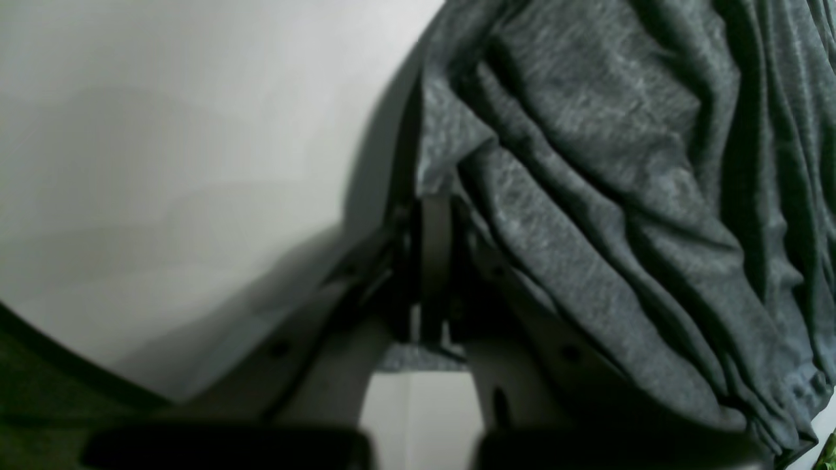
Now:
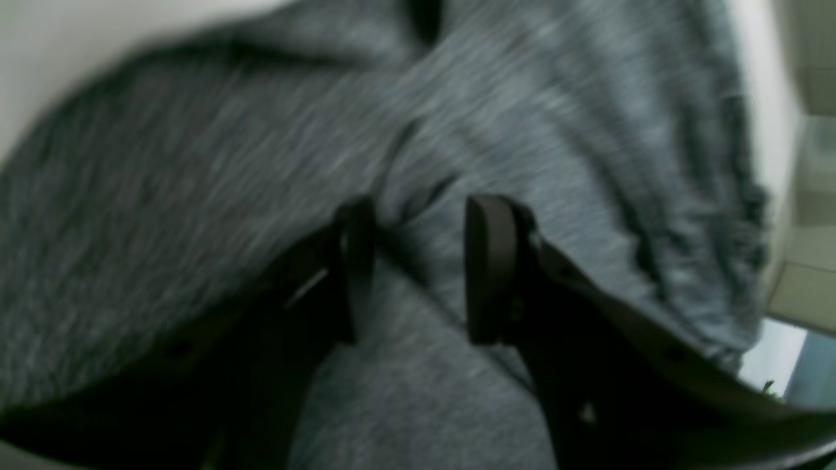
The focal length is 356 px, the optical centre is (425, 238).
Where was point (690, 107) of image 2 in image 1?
out of view
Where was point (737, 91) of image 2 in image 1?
out of view
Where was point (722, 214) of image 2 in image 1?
out of view
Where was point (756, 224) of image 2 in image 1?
out of view
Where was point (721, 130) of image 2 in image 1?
out of view
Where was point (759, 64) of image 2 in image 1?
out of view
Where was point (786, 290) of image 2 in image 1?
out of view
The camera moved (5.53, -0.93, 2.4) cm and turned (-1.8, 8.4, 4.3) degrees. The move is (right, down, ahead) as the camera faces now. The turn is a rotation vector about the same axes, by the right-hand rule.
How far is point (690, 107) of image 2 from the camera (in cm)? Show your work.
Same point in image 1: out of view, so can't triangulate
Estimated depth ≈ 27.1 cm
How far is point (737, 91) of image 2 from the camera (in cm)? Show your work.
Same point in image 1: out of view, so can't triangulate
Estimated depth ≈ 31.4 cm
